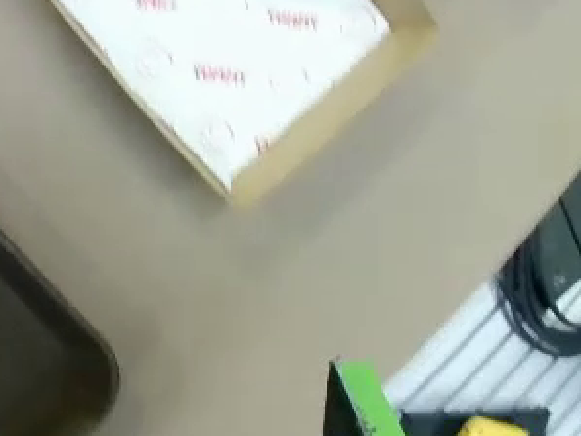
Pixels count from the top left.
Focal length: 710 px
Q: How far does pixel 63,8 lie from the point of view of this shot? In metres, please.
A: 0.273 metres.
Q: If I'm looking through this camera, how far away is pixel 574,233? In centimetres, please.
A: 56.6 centimetres.
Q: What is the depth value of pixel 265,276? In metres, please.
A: 0.334 metres.
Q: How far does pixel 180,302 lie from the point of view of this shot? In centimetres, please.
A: 32.1 centimetres.
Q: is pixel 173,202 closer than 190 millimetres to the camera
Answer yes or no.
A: No.
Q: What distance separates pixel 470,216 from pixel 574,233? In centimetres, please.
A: 24.4 centimetres.
